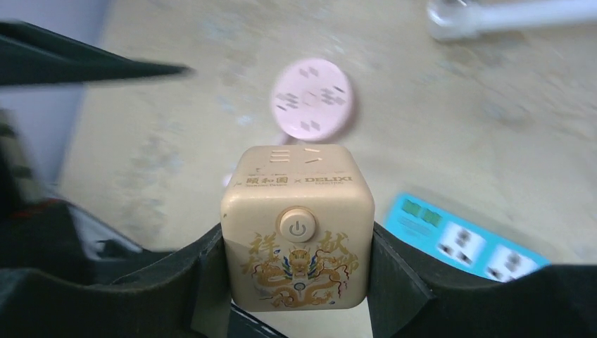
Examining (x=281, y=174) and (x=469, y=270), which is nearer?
(x=281, y=174)

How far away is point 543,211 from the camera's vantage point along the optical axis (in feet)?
1.035

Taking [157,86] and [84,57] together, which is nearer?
[84,57]

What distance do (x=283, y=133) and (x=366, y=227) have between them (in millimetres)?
316

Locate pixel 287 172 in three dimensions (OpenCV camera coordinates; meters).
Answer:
(-0.006, 0.000, 0.117)

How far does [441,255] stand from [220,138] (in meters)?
0.326

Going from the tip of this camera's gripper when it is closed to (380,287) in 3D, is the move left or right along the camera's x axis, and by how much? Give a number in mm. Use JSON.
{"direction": "right", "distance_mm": 30}

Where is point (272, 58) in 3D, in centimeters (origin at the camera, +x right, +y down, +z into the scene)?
(-4.4, -15.8, 42.1)

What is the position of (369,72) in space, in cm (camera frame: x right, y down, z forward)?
(8.1, -12.5, 37.7)

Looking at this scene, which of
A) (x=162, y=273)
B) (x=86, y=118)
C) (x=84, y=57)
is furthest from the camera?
(x=86, y=118)

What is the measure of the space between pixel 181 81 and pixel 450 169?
0.400 m

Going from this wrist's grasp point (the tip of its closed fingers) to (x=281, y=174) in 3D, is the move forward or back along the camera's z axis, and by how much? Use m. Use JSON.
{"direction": "back", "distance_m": 0.033}

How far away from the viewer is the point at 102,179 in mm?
520

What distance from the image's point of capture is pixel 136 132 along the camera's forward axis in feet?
1.632

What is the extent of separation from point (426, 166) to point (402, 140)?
0.136ft

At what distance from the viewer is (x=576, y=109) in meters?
0.308

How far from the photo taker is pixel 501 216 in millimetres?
328

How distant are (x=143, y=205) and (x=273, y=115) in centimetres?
26.2

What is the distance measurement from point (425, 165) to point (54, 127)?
2.035 feet

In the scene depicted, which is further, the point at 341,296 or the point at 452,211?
the point at 452,211

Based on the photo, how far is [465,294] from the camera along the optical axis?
5.3 cm

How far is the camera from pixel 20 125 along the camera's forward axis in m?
0.496

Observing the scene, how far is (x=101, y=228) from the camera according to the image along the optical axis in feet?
1.686

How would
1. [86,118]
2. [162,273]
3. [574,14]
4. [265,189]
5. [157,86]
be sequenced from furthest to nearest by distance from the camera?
[86,118] > [157,86] > [574,14] > [265,189] > [162,273]

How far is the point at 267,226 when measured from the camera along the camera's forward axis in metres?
0.106

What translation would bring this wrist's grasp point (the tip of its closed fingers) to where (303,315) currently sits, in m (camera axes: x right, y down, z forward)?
(0.000, 0.160, 0.251)

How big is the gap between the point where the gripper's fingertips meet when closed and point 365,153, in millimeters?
247
